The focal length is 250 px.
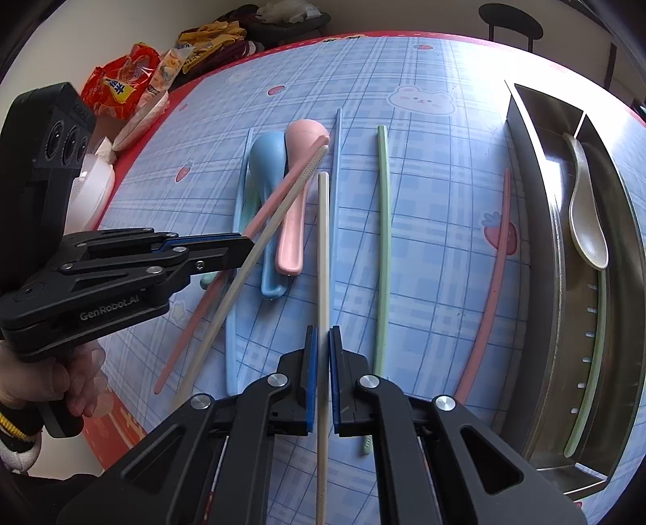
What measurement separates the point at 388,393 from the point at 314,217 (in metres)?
0.123

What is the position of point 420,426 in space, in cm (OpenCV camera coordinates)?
(3.1, 5.0, 6.3)

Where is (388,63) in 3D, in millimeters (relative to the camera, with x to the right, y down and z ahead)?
(83, -255, 223)

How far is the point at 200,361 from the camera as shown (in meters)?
0.152

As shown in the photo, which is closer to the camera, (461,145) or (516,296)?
(516,296)

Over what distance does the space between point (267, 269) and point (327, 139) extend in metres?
0.099

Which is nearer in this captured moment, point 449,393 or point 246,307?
point 449,393

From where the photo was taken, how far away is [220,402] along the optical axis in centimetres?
6.9

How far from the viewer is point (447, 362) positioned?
4.35 inches

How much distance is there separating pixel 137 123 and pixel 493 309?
78.0 centimetres

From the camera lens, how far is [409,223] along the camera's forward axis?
0.144m

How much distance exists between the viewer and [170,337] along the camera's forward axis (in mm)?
170

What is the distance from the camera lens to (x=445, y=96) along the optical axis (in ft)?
0.578

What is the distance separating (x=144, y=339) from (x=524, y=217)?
1.043ft

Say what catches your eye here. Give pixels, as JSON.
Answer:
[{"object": "long metal tray", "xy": [540, 250]}, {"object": "green chopstick", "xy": [593, 363]}, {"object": "beige spoon", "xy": [586, 226]}, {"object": "white bowl", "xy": [97, 181]}]

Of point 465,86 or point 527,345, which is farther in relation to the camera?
point 465,86

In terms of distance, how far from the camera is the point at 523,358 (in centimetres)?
9.4

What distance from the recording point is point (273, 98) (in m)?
0.253
